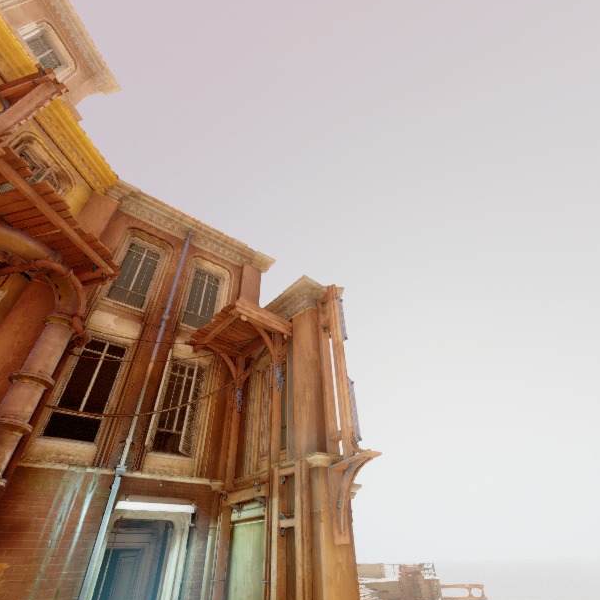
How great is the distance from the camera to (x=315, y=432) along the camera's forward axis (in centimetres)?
670

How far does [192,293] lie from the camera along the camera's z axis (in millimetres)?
11307

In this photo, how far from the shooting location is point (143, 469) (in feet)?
24.4

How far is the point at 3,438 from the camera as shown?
5.54 m

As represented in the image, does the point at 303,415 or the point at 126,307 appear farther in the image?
the point at 126,307

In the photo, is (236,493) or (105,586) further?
(105,586)

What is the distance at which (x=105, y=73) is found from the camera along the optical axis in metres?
14.6

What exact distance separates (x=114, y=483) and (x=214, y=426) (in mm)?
2652

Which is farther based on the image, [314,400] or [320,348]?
[320,348]

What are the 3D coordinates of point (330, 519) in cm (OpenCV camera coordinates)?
(54, 392, 561)

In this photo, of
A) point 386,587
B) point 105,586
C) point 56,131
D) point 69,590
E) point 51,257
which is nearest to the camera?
point 69,590

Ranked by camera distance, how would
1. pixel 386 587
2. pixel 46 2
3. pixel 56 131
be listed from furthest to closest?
pixel 386 587, pixel 46 2, pixel 56 131

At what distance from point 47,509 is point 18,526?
0.42m

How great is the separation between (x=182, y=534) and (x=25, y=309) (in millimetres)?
6272

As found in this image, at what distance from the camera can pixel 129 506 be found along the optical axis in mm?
6538

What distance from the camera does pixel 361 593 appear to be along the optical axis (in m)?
22.5

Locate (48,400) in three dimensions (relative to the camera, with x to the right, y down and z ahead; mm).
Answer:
(-5520, 2213, 6972)

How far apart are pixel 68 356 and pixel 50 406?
3.73ft

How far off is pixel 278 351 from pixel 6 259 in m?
6.70

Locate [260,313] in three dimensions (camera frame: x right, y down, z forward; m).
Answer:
(-1.06, 0.37, 8.49)

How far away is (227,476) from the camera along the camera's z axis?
7.86 m

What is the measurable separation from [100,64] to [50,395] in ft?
49.0

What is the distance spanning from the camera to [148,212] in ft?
37.2
